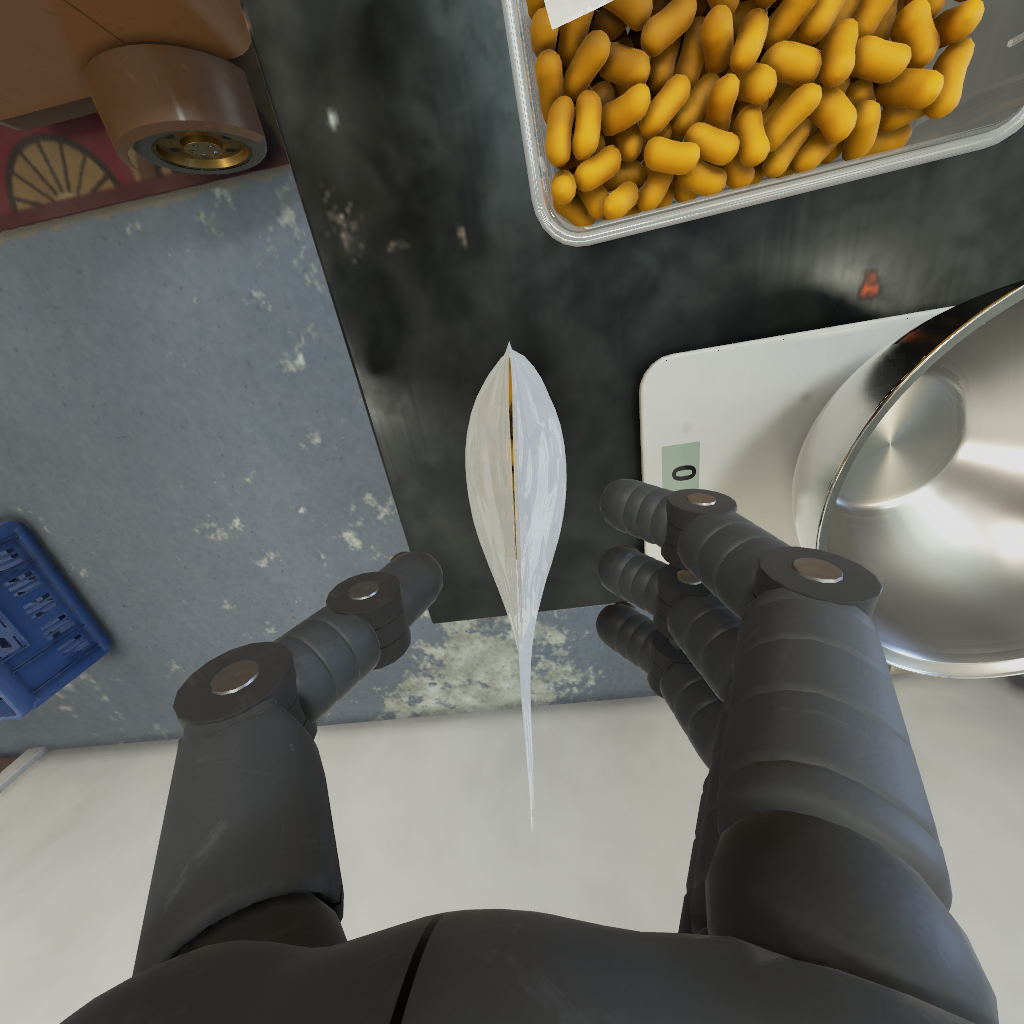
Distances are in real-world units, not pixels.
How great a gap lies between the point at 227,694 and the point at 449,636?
2.450ft

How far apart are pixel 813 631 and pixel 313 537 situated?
76.3 cm

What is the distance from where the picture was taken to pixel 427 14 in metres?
0.195

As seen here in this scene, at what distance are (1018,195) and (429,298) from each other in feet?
1.067

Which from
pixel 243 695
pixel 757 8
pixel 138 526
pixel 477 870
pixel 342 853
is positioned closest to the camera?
pixel 243 695

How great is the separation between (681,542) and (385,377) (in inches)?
9.10

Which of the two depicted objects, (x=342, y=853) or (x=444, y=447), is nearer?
(x=444, y=447)

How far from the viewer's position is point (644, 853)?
1.973 ft

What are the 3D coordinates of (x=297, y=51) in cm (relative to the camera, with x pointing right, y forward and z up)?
(-10.7, 20.2, 23.0)

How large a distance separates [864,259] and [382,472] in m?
0.597

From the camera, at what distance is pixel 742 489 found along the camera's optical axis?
27.1cm

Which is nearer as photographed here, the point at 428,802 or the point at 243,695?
the point at 243,695

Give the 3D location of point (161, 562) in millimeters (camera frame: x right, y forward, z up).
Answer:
(-645, 743, -93)

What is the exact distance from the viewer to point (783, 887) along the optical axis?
0.032 meters

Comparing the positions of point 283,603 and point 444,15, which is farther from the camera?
point 283,603

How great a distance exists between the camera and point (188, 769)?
0.066 m

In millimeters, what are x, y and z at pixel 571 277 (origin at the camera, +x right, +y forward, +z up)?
(35, 239, 139)

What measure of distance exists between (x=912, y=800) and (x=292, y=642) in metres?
0.103

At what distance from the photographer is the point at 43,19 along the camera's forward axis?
31.5cm

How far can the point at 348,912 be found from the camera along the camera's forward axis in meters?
0.596

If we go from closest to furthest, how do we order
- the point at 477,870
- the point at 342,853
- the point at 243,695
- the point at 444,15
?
the point at 243,695 < the point at 444,15 < the point at 477,870 < the point at 342,853

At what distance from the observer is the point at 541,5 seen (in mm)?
171

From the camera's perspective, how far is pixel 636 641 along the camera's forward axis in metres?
0.126
